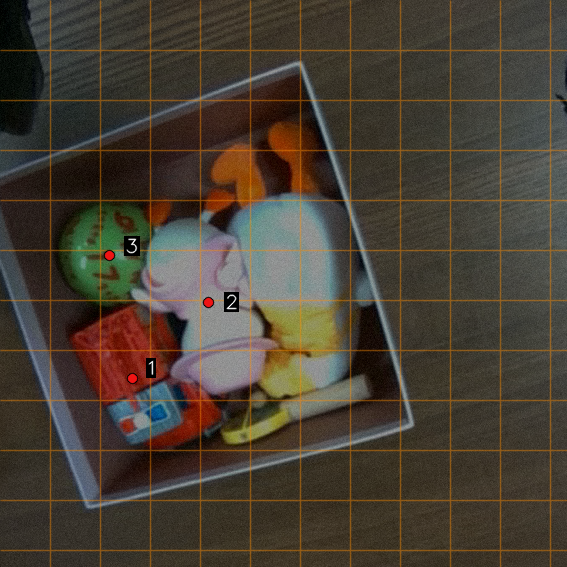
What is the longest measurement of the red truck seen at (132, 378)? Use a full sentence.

The true length of the red truck seen at (132, 378), not its pixel size, is 3.7 inches.

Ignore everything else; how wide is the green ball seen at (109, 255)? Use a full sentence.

The green ball seen at (109, 255) has a width of 2.0 inches.

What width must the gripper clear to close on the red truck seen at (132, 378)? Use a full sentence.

The true width of the red truck seen at (132, 378) is 1.8 inches.

